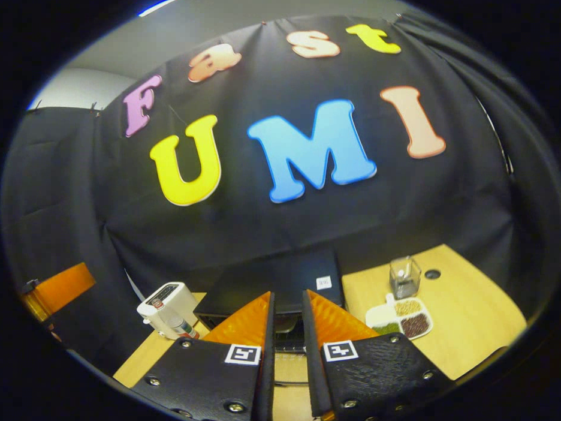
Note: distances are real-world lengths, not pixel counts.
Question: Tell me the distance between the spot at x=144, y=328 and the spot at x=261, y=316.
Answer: About 969 mm.

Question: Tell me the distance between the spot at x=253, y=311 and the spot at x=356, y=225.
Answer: About 529 mm.

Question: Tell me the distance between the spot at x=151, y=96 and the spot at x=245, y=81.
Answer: About 453 mm.

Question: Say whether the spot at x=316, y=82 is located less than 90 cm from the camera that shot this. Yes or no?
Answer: yes

